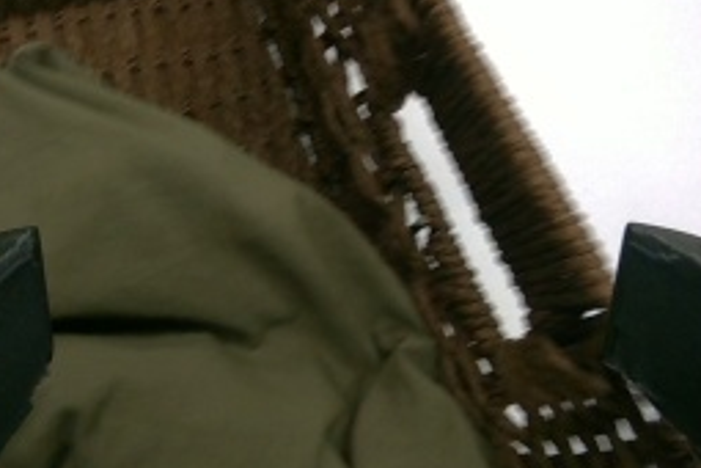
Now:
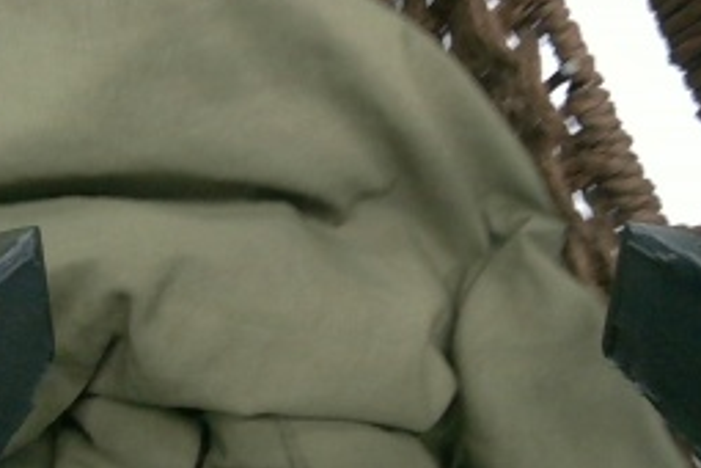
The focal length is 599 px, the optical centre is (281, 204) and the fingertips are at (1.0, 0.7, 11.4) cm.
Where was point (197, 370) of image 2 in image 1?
out of view
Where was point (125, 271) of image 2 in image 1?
[72, 392]
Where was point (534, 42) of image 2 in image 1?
[401, 198]
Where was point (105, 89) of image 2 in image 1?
[62, 252]
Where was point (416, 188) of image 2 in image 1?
[315, 316]
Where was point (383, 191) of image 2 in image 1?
[289, 319]
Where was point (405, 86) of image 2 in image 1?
[298, 238]
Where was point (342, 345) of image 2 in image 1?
[247, 447]
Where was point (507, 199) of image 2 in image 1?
[391, 321]
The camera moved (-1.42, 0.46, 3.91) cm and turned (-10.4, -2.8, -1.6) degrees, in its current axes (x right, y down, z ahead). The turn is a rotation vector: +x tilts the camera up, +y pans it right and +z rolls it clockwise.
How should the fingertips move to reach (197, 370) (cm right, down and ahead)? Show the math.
In image 1: out of view, so can't triangulate
Depth ≈ 11.3 cm
Right of the camera = (x − centre x) × depth ÷ focal length = (197 − 281) × 11.3 ÷ 599 = -1.6 cm
Down from the camera = (y − centre y) × depth ÷ focal length = (370 − 204) × 11.3 ÷ 599 = 3.1 cm
Offset = (right, down, depth) − fingertips = (-1.6, 3.1, 11.3) − (1.0, 0.7, 11.4) = (-2.6, 2.4, -0.1) cm
Would closing now pinch that exact spot? no
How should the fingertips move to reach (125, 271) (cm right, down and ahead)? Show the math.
In image 1: (72, 392)
Lens distortion: small
Without the rotation = (72, 392) rotated by (10.4, 2.8, 1.6) degrees = (108, 271)
Shift in x = 108 − 125 = -17 px
Pixels from centre = 108 − 281 = -173 px
Depth = (focal length × move right − pixels from centre × move ahead) ÷ shift = (599 × (-1.42) − (-173) × 3.91) ÷ (-17) = (-850.58 − (-676.43)) ÷ (-17) = -174.15 ÷ (-17) = 10.2 cm
Right of the camera = (x − centre x) × depth ÷ focal length = (125 − 281) × 10.2 ÷ 599 = -2.7 cm
Down from the camera = (y − centre y) × depth ÷ focal length = (271 − 204) × 10.2 ÷ 599 = 1.1 cm
Offset = (right, down, depth) − fingertips = (-2.7, 1.1, 10.2) − (1.0, 0.7, 11.4) = (-3.7, 0.4, -1.2) cm
Would closing now pinch that exact spot? maybe
